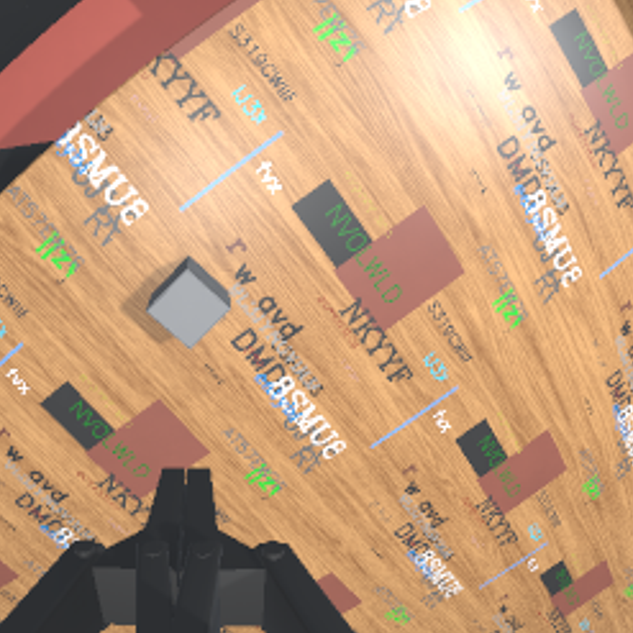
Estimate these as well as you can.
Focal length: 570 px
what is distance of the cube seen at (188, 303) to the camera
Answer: It's 14.9 in away.
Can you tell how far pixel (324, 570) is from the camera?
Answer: Roughly 21.1 in.
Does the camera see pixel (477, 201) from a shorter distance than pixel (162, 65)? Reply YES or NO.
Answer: NO.
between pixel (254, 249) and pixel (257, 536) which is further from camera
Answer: Looks like pixel (257, 536).
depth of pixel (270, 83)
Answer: Somewhere near 14.9 in.
